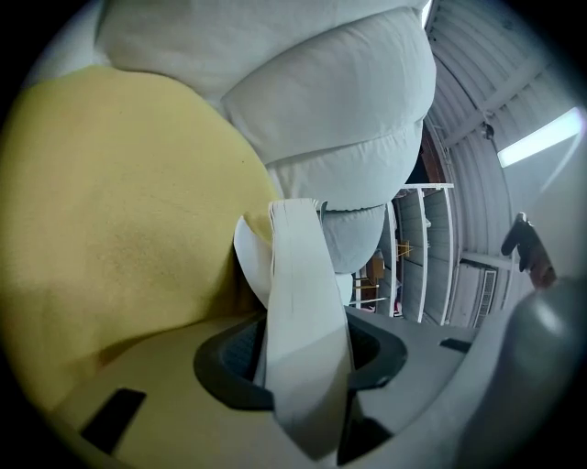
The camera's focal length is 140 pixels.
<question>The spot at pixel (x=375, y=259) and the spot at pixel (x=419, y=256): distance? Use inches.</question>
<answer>Going straight from the spot at pixel (x=375, y=259) to the spot at pixel (x=419, y=256) covers 28.5 in.</answer>
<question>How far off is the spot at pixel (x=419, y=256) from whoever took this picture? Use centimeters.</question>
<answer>From the viewpoint of this photo, the spot at pixel (x=419, y=256) is 143.2 cm away.</answer>
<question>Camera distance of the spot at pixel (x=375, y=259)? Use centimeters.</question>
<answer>From where the picture was taken, the spot at pixel (x=375, y=259) is about 139.3 cm away.</answer>
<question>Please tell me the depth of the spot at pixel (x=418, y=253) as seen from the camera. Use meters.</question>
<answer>The estimated depth of the spot at pixel (x=418, y=253) from the camera is 1.451 m.</answer>
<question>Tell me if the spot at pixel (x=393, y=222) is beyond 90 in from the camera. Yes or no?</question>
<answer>no</answer>
